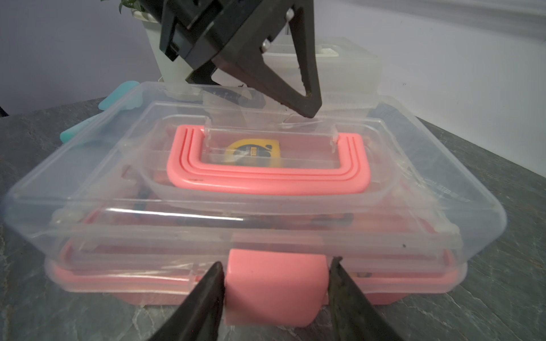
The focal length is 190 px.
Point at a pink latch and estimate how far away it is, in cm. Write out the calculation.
Pixel: (275, 283)
Edge pixels: (225, 286), (327, 289)
Span in the image = sqrt((327 - 225)**2 + (289 - 286)**2) = 102 px
Actual span ~ 4.4 cm
Depth = focal length * actual span / span in the image = 190 * 4.4 / 102 = 8.2 cm
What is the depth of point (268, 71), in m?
0.11
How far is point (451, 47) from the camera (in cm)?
38.3
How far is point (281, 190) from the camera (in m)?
0.11
